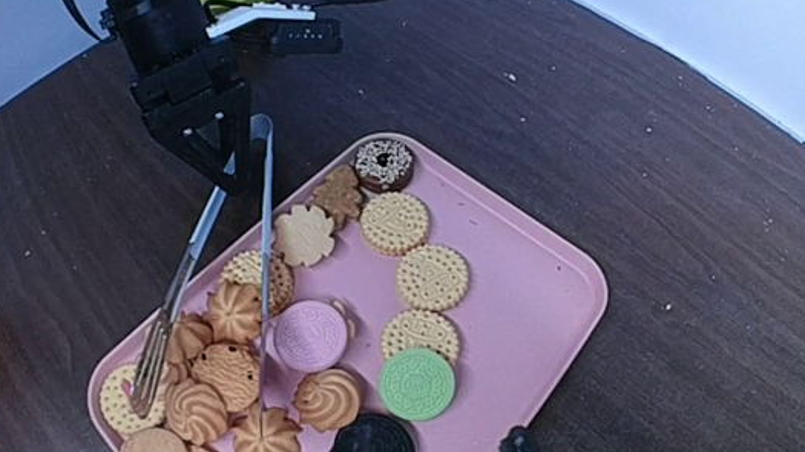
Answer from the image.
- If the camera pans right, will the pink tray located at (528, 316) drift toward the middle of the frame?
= yes
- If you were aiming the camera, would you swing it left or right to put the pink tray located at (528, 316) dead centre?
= right
